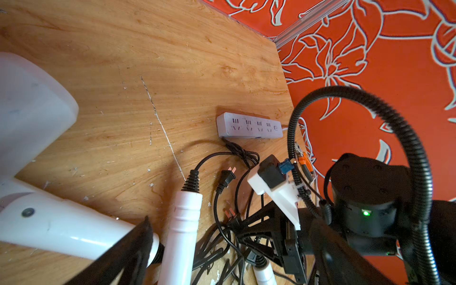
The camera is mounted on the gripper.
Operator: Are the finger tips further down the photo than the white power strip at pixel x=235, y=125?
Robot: Yes.
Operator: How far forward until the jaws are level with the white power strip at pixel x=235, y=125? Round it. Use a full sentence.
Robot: The fingertips would draw level with the white power strip at pixel x=235, y=125 after a forward move of 23 centimetres.
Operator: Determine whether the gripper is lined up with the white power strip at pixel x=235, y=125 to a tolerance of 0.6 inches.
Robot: no
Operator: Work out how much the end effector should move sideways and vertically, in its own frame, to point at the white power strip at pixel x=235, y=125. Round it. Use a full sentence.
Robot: To center the white power strip at pixel x=235, y=125 on the tool axis, the gripper moves 1 centimetre to the right and 4 centimetres down.
